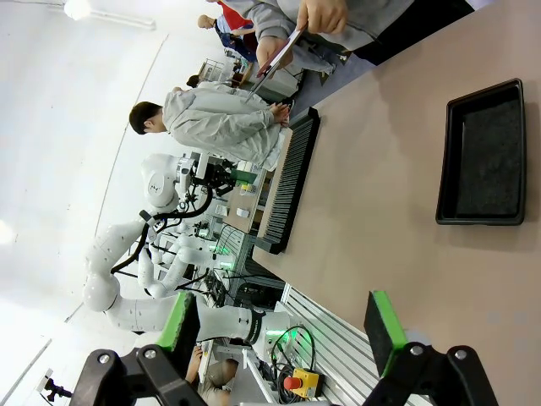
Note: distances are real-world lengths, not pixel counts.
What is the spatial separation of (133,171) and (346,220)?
478.9 cm

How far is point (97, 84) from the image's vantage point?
4.291 meters

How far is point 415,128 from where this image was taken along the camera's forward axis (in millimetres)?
500

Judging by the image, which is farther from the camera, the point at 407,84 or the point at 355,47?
the point at 355,47

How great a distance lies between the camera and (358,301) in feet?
1.723

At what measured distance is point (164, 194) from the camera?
93.2 cm

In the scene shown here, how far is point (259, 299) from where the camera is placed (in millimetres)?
2488

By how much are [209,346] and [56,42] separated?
5.528 metres

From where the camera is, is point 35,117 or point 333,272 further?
point 35,117

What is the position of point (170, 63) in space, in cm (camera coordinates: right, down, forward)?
(-178.9, -259.1, 474.1)

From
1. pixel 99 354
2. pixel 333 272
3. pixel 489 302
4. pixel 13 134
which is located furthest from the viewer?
pixel 13 134

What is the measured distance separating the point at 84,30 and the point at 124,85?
1.454m

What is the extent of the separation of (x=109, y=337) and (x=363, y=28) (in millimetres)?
4648

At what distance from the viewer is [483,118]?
33.9 cm

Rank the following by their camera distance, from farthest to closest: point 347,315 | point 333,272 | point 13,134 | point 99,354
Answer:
point 13,134
point 333,272
point 347,315
point 99,354

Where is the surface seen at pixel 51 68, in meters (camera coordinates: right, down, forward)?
(-3.830, -2.456, 3.895)

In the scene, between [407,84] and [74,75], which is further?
[74,75]

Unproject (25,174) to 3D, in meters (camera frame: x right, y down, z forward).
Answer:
(-4.171, -0.598, 3.932)

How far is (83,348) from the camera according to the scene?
10.394 feet

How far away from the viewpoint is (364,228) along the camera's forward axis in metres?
0.576

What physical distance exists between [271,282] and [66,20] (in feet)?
18.766

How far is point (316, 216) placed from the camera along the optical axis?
79.5 centimetres

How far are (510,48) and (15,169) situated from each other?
5.917 metres
